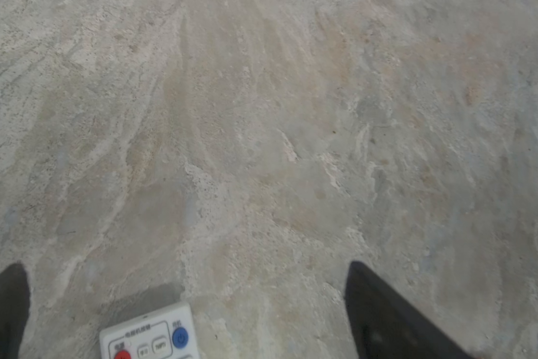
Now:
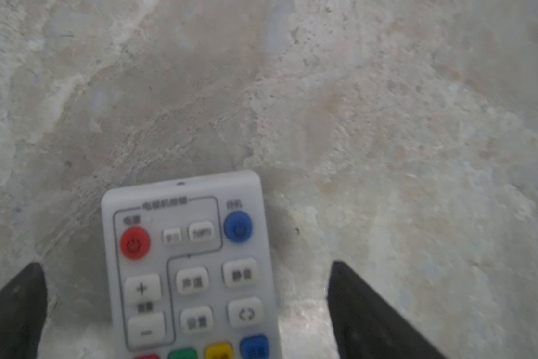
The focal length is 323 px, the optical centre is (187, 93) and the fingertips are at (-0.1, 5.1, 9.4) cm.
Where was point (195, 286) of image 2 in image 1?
out of view
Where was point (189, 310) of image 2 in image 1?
out of view
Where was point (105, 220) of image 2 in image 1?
[103, 350]
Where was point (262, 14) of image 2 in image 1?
[182, 203]
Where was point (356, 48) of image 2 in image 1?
[233, 215]
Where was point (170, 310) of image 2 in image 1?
out of view
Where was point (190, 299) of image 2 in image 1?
out of view
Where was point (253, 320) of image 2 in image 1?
out of view
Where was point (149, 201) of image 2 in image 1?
[128, 331]
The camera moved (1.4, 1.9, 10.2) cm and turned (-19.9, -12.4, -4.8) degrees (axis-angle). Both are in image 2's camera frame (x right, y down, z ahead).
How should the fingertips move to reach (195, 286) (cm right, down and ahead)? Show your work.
Same point in image 1: out of view, so can't triangulate
Depth by eye ≈ 9.3 cm
Right of the camera ≈ 0.2 cm
Down from the camera ≈ 5.2 cm
Offset = (right, down, depth) - fingertips = (0.2, 5.2, 9.3) - (-0.1, 5.1, 9.4) = (0.3, 0.1, -0.1) cm
Between the fingers? yes
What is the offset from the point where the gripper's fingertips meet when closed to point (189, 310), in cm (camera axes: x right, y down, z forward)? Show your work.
Same point in image 1: out of view, so can't triangulate
Depth by eye ≈ 9.4 cm
Right of the camera ≈ 0.1 cm
Down from the camera ≈ 5.9 cm
Offset = (right, down, depth) - fingertips = (0.1, 5.9, 9.4) - (-0.1, 5.1, 9.4) = (0.2, 0.8, 0.0) cm
Between the fingers? yes
